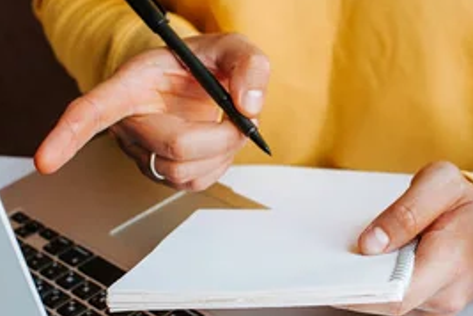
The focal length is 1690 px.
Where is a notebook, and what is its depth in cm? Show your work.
Position in the image: (275, 252)
Edge pixels: (108, 292), (413, 245)
Span in pixels = √((413 − 108)² + (292 − 245)²) = 309 px
Real span ≈ 17.7 cm
Depth = focal length × real span / span in pixels = 1690 × 17.7 / 309 = 96.8 cm
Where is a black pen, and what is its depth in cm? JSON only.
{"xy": [179, 47], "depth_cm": 107.2}
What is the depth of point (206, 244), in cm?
99.1
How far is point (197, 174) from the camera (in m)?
1.099
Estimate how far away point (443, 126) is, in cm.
123.6
